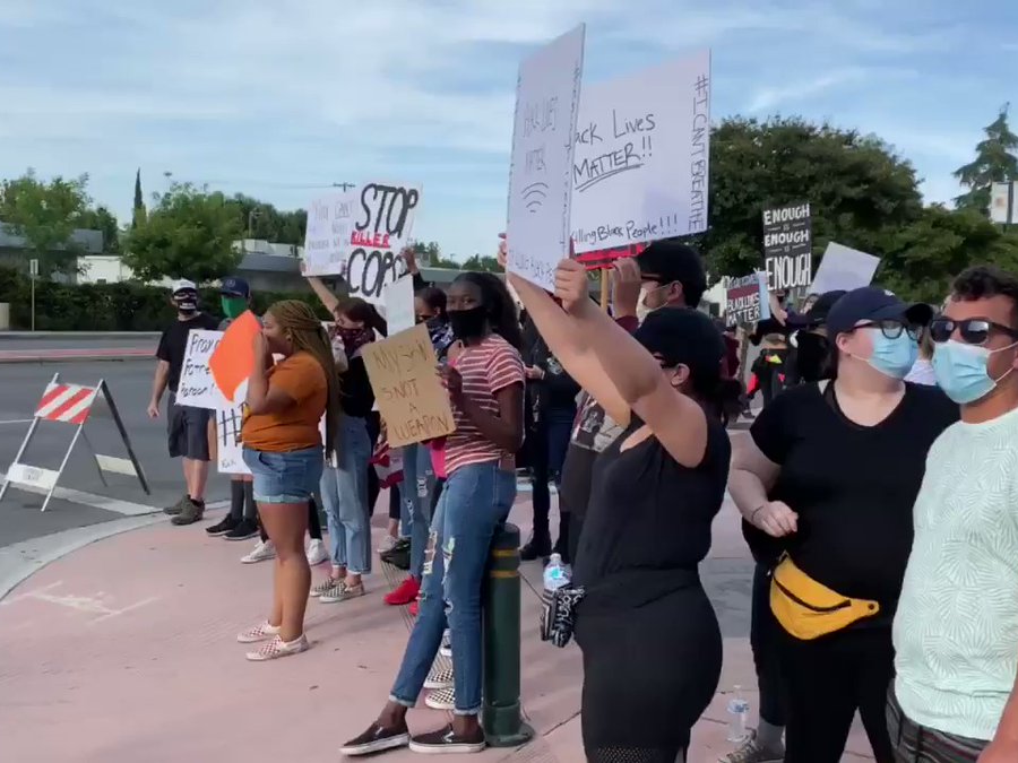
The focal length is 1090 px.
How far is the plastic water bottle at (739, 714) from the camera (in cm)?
451.6
